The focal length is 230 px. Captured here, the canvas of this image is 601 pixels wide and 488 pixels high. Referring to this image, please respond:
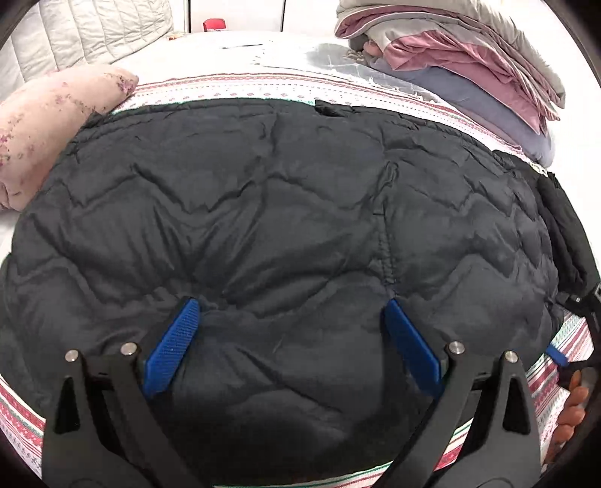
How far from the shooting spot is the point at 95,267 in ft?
0.37

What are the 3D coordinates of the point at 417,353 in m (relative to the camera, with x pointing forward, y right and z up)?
(0.073, 0.050, -0.046)

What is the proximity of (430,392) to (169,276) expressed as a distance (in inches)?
5.74

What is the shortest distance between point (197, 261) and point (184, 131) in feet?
0.50

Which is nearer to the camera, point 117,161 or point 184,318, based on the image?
point 184,318

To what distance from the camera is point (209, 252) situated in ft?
0.43

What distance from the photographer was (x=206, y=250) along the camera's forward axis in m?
0.13

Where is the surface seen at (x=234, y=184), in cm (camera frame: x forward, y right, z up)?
(16.5, -4.2, 4.0)

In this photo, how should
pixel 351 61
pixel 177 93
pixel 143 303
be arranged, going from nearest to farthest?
pixel 143 303, pixel 177 93, pixel 351 61

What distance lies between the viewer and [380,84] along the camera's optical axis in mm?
449

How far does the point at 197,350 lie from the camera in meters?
0.10

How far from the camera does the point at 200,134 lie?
0.20 meters

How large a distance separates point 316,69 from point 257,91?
0.739ft

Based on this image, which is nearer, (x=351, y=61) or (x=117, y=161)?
(x=117, y=161)

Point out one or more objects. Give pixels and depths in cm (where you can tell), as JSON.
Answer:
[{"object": "pink speckled pillow", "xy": [52, 127]}, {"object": "patterned bedspread", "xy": [233, 84], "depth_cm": 36.7}, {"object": "black quilted puffer jacket", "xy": [286, 210]}]

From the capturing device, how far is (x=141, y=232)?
131mm

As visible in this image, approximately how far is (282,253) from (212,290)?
0.05 metres

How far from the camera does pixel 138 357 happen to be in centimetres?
5.8
